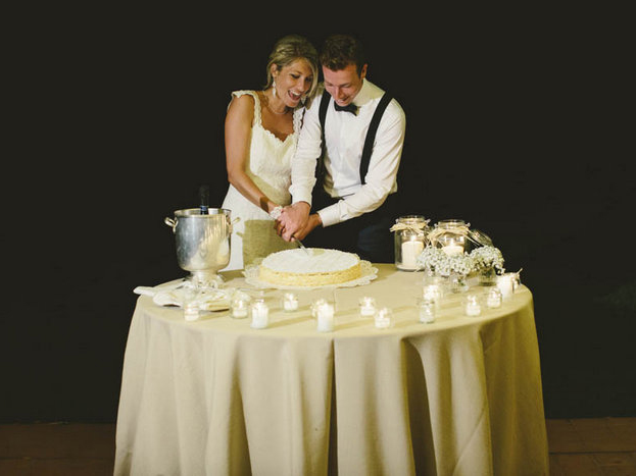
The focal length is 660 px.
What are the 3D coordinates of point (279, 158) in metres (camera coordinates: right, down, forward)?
(-0.18, -0.38, 3.15)

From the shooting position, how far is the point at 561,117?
370cm

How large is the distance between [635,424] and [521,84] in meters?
1.84

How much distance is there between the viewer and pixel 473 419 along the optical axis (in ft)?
5.97

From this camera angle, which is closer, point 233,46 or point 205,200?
point 205,200

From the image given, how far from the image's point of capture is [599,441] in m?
2.93

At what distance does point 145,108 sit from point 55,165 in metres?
0.66

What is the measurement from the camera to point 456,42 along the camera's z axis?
356cm

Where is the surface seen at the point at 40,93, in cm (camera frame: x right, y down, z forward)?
(-158, -83, 377)

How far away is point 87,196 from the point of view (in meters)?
3.98

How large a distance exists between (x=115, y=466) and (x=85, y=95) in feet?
7.69

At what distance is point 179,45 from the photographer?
12.0ft

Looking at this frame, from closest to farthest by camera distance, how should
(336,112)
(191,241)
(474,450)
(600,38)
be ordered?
1. (474,450)
2. (191,241)
3. (336,112)
4. (600,38)

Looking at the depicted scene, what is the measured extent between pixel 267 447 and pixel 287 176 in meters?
1.68

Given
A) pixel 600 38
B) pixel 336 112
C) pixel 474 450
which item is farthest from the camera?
pixel 600 38

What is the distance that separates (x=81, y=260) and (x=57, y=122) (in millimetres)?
902

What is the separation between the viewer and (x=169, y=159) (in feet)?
12.6

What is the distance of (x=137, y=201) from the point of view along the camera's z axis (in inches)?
156

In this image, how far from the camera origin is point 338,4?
352 cm

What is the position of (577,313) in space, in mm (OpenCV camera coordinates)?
(1683, 490, 4284)

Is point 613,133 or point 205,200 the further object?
point 613,133

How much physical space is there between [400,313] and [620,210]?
104 inches

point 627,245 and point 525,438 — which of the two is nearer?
point 525,438
